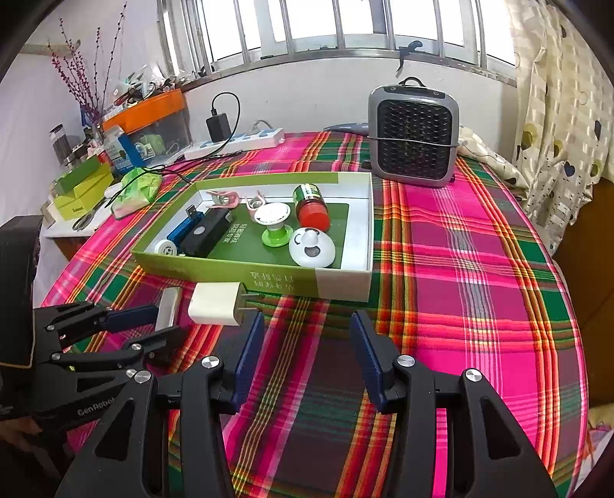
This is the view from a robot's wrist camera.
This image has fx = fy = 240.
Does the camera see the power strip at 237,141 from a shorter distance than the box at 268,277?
no
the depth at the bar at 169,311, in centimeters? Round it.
17 cm
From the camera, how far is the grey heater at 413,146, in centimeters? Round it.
24 cm
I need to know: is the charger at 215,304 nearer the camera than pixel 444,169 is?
yes
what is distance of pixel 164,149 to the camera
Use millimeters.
578 mm
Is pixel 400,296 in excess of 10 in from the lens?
no
